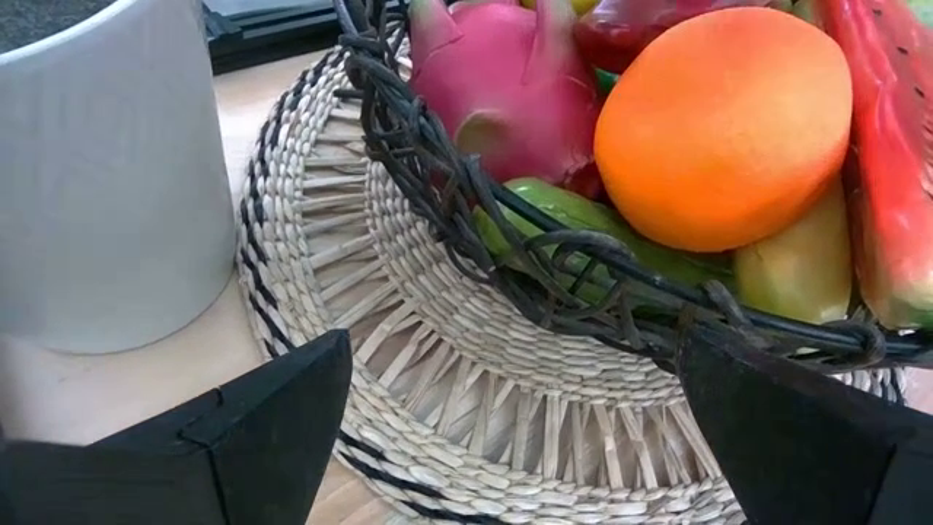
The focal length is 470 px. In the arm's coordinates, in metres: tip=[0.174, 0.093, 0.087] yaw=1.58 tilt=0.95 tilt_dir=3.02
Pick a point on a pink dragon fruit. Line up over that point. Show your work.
Pink dragon fruit: at (489, 73)
Where the gripper would land: (451, 449)
Gap right in the image ≈ -0.003 m
Gap up in the image ≈ 0.113 m
Image right, in the arm's axes = (cos(yaw), sin(yaw)) = (cos(1.58), sin(1.58)) = (-0.009, 1.000)
Image up, in the arm's axes = (-sin(yaw), cos(yaw)) = (-1.000, -0.009)
Move = gap right * image right + gap up * image up = -0.003 * (-0.009, 1.000) + 0.113 * (-1.000, -0.009) = (-0.113, -0.004) m
Goal = tip + move = (0.174, 0.093) + (-0.113, -0.004) = (0.061, 0.089) m
Distance to move = sqrt((-0.113)^2 + (-0.004)^2) = 0.113 m
Already lined up (within 0.02 m)? 0.113 >= 0.02, so no
